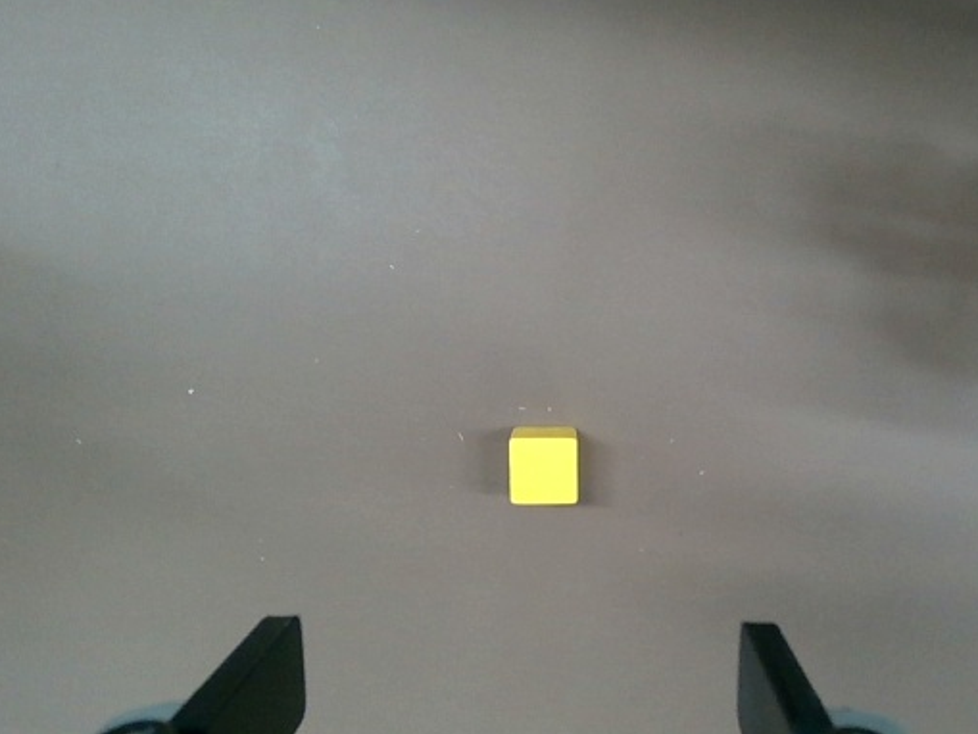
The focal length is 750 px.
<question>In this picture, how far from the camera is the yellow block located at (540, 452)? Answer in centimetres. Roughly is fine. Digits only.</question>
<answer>54</answer>
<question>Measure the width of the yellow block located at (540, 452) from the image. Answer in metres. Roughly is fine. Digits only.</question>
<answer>0.05</answer>
